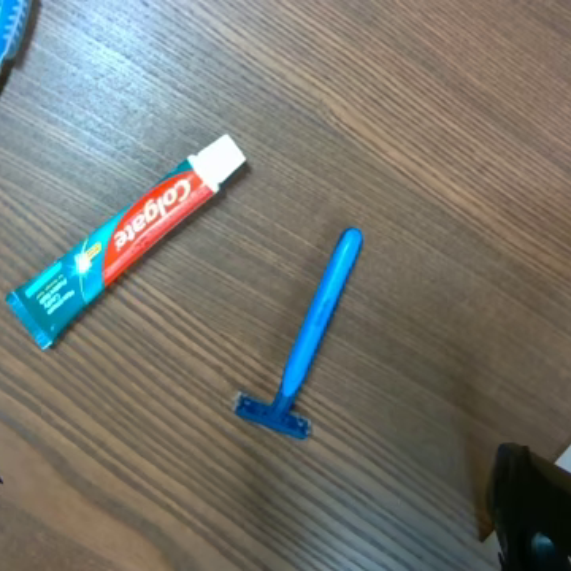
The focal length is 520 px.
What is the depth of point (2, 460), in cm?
28.6
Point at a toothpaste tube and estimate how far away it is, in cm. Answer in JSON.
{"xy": [48, 302], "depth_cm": 26.3}
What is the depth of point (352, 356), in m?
0.276
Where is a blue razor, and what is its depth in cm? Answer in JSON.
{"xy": [270, 414], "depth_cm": 26.8}
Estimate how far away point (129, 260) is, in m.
0.256
